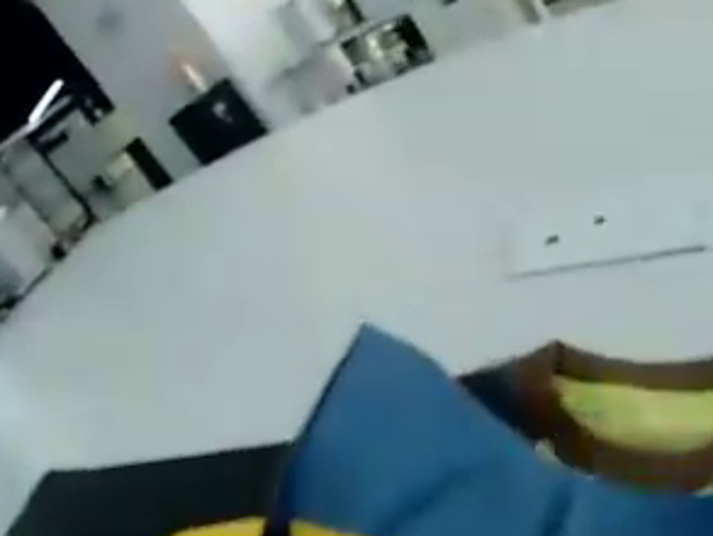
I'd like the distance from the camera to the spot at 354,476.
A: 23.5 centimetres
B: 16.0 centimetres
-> B
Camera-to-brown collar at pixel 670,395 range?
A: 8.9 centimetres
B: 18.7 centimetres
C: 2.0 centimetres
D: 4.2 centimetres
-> B
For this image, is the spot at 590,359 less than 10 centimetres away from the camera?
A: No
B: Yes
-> A
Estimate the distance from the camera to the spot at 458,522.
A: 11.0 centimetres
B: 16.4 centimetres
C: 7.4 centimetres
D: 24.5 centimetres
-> B
